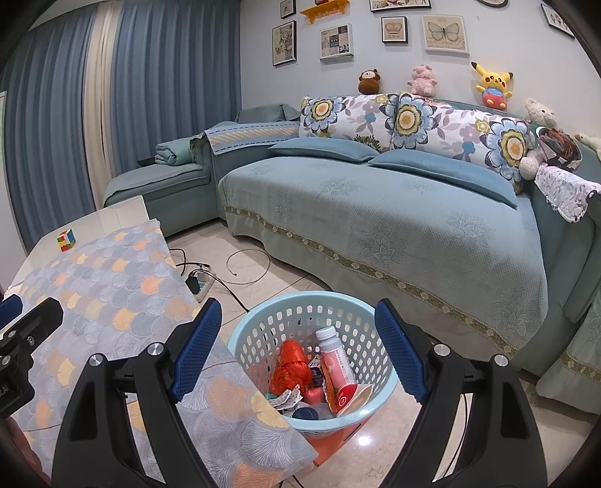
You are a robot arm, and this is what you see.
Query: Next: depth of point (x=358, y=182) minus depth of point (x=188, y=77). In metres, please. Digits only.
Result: -0.948
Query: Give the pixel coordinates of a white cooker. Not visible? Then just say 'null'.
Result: null
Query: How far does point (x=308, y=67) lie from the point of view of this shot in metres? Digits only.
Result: 1.493
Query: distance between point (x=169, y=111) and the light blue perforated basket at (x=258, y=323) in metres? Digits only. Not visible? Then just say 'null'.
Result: 2.338
